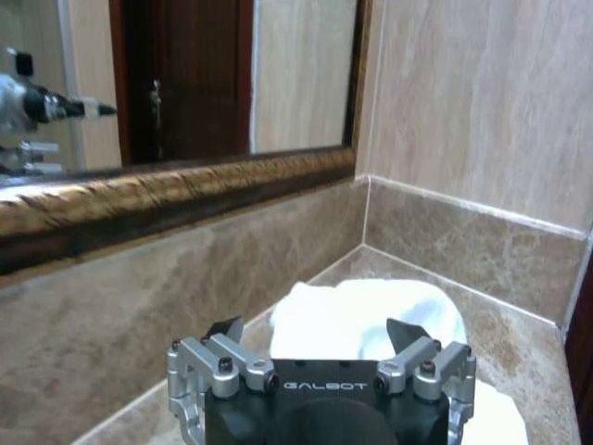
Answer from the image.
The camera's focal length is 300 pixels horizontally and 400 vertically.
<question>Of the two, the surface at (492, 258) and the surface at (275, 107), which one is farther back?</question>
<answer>The surface at (275, 107)</answer>
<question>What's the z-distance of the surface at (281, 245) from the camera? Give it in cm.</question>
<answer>41.4 cm</answer>
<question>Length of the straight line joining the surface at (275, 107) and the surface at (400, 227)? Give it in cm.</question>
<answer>37.2 cm</answer>
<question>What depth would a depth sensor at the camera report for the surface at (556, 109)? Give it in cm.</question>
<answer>45.9 cm</answer>
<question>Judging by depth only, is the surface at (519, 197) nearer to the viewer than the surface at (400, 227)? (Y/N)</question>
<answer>Y</answer>
